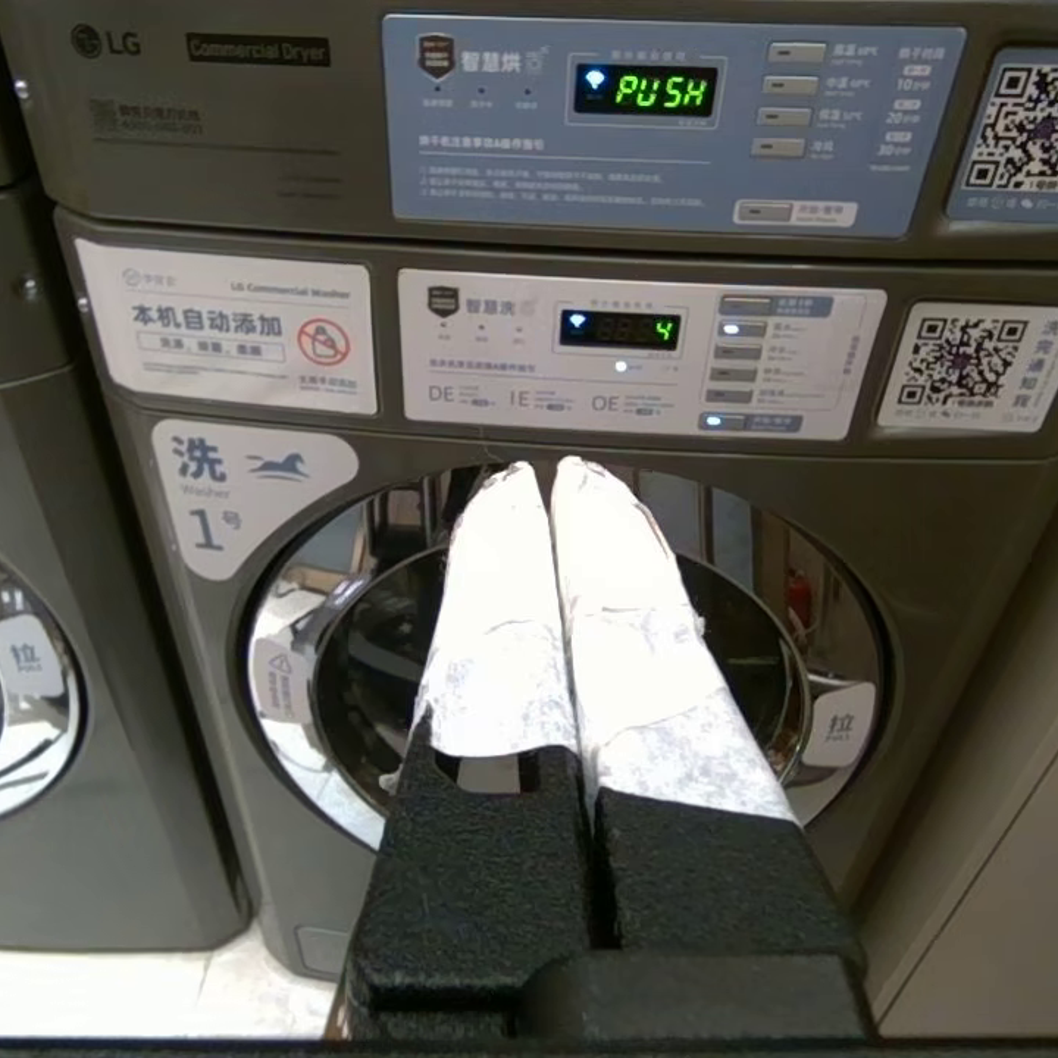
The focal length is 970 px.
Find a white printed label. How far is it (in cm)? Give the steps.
Location: (225, 328)
Opposite edges: (95, 316), (372, 341)
Span in the image = √((372 − 95)² + (341 − 316)²) = 278 px
Real span ≈ 18.3 cm
Depth = focal length × real span ÷ span in the image = 970 × 18.3 ÷ 278 = 63.9 cm
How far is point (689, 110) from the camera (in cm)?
48.3
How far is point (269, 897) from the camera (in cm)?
109.2
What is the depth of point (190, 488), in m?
0.697
